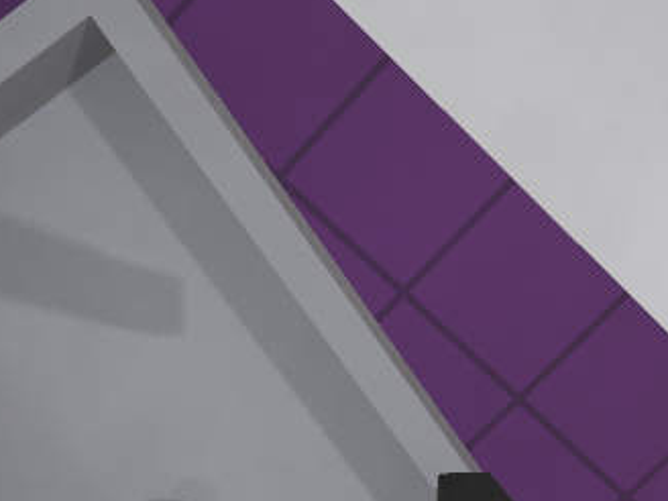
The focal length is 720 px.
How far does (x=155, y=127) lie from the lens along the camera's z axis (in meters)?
0.16

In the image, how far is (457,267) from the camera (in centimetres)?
17.3

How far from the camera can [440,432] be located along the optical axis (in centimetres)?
13.7

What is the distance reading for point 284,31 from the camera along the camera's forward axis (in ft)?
0.53

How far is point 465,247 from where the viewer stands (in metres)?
0.17

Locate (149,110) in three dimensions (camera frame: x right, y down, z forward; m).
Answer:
(-0.041, -0.031, 0.158)

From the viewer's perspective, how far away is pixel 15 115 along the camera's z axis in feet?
0.48

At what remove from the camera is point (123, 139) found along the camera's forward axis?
0.521 feet

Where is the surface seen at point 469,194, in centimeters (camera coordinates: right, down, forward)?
(3.1, -1.3, 17.0)

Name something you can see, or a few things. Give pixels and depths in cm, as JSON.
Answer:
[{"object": "tray", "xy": [100, 371], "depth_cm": 16.8}]

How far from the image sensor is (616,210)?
17.4 centimetres
